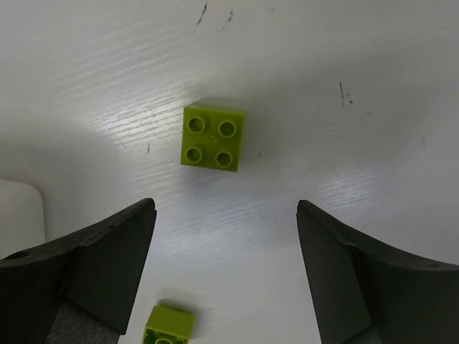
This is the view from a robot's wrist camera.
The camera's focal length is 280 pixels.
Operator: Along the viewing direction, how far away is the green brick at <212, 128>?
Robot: approximately 14.5 cm
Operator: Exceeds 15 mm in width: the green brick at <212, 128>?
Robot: yes
